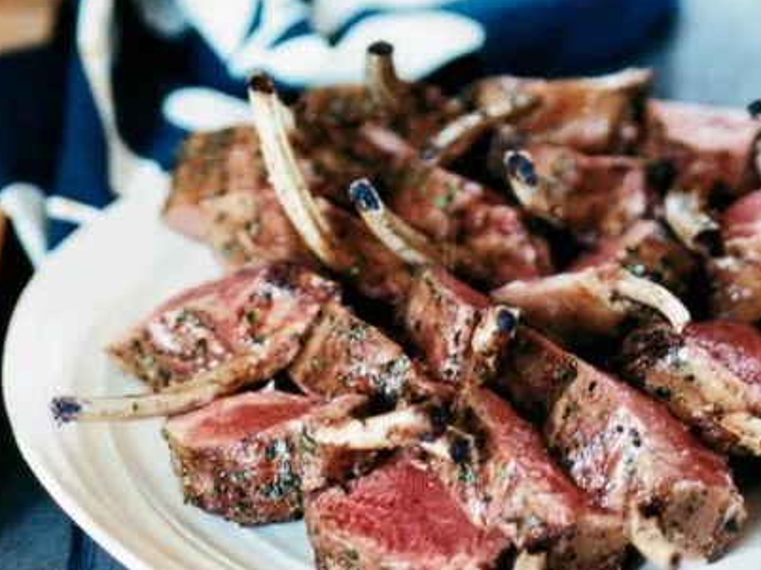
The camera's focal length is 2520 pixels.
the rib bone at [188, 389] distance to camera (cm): 66.1
